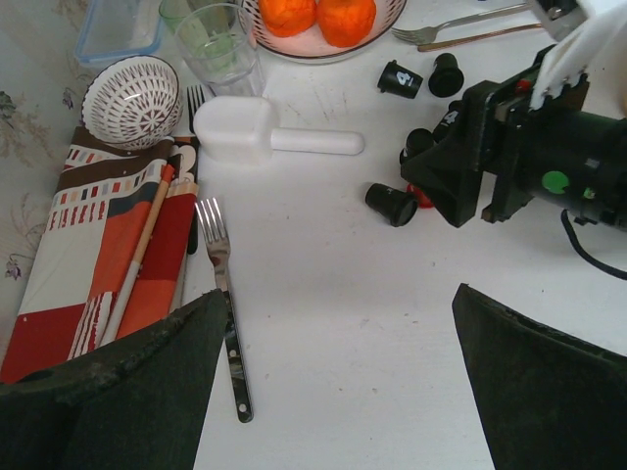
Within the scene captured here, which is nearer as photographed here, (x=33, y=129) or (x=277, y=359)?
(x=277, y=359)

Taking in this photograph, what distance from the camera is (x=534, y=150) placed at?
9.02 inches

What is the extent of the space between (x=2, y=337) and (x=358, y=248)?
361 millimetres

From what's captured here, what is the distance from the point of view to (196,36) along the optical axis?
43.3 centimetres

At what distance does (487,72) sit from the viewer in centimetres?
43.3

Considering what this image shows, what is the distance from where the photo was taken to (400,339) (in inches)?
13.21

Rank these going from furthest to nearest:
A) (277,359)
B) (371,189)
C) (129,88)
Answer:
(129,88) → (371,189) → (277,359)

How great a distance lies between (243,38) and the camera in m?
0.43

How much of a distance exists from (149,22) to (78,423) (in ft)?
1.78

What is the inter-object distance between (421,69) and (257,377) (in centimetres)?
38.4

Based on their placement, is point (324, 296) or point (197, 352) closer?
point (197, 352)

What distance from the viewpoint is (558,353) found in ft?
0.25

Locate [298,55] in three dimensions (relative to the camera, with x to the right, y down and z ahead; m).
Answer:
(-0.020, -0.222, 0.468)

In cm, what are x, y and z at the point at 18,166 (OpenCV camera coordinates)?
(-32.2, -7.6, 41.2)

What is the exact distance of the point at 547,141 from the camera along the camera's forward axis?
22.4 cm

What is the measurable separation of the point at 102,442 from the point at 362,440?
11.14 inches

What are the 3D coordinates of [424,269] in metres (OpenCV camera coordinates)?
(0.102, 0.031, 0.356)

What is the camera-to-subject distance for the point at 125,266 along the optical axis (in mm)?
362

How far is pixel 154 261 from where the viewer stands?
1.218 feet

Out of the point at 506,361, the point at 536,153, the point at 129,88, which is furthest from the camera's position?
the point at 129,88

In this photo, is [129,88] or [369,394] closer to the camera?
[369,394]

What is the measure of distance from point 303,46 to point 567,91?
334mm

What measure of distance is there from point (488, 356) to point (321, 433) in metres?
0.25
